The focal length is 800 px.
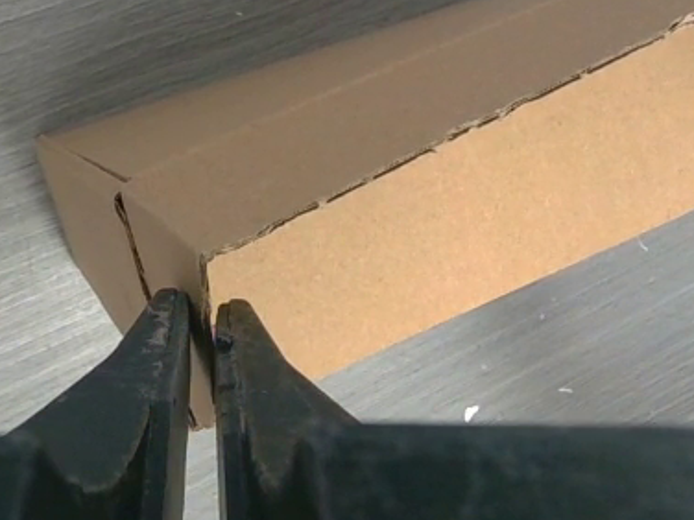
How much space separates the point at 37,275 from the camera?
0.34 m

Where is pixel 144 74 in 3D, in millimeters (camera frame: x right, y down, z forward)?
(-90, -83, 343)

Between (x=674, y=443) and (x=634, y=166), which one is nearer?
(x=674, y=443)

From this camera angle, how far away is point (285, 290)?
7.46 inches

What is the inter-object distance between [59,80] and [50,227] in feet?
0.21

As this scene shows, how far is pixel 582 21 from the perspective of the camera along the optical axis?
0.21m

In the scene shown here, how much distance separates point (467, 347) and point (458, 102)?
287mm

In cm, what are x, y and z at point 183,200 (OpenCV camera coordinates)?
(-3.3, -1.2, 15.8)

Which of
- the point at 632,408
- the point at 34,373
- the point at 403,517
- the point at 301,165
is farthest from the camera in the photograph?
the point at 632,408

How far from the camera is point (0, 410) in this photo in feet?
1.13

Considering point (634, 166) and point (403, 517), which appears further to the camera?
point (634, 166)

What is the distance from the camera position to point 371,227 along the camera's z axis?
196 millimetres

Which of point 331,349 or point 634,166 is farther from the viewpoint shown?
point 634,166

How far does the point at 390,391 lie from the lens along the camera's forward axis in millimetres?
440

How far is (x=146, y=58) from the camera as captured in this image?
34.2 cm

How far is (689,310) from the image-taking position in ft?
1.73

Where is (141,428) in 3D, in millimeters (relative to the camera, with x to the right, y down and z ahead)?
(-21, 17, 81)

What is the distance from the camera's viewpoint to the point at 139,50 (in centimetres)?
33.9

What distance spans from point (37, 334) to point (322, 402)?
28.9 centimetres

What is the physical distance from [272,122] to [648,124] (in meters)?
0.10

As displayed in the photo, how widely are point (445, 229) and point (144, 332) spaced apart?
107 millimetres

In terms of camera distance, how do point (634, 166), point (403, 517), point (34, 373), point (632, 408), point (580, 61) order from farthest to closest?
point (632, 408), point (34, 373), point (634, 166), point (580, 61), point (403, 517)

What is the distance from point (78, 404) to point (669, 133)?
19.0cm
